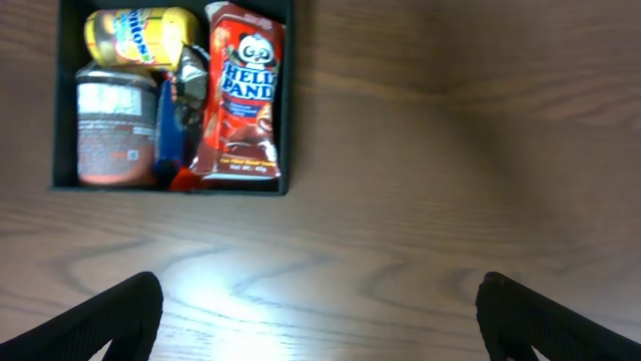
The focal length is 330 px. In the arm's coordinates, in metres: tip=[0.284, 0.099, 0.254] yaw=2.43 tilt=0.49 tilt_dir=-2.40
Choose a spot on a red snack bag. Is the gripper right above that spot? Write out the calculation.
Red snack bag: at (236, 148)
Going straight down, the gripper lands at: (304, 224)
Gap right in the image ≈ -0.057 m
Gap up in the image ≈ 0.069 m
Image right, in the arm's axes = (cos(yaw), sin(yaw)) = (cos(2.43), sin(2.43)) = (-0.757, 0.653)
Image up, in the arm's axes = (-sin(yaw), cos(yaw)) = (-0.653, -0.757)
Move = gap right × image right + gap up × image up = -0.057 × (-0.757, 0.653) + 0.069 × (-0.653, -0.757) = (-0.002, -0.089) m
Goal = tip + move = (0.284, 0.099) + (-0.002, -0.089) = (0.282, 0.010) m
Distance to move = √((-0.002)² + (-0.089)²) = 0.089 m
Lined up (within 0.02 m)? 0.089 ≥ 0.02, so no
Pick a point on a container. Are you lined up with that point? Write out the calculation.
Container: at (70, 56)
Going straight down, the gripper lands at: (304, 224)
Gap right in the image ≈ -0.217 m
Gap up in the image ≈ 0.158 m
Image right, in the arm's axes = (cos(yaw), sin(yaw)) = (cos(2.43), sin(2.43)) = (-0.757, 0.653)
Image up, in the arm's axes = (-sin(yaw), cos(yaw)) = (-0.653, -0.757)
Move = gap right × image right + gap up × image up = -0.217 × (-0.757, 0.653) + 0.158 × (-0.653, -0.757) = (0.061, -0.261) m
Goal = tip + move = (0.284, 0.099) + (0.061, -0.261) = (0.345, -0.162) m
Distance to move = √(0.061² + (-0.261)²) = 0.268 m
Lined up (within 0.02 m)? 0.268 ≥ 0.02, so no
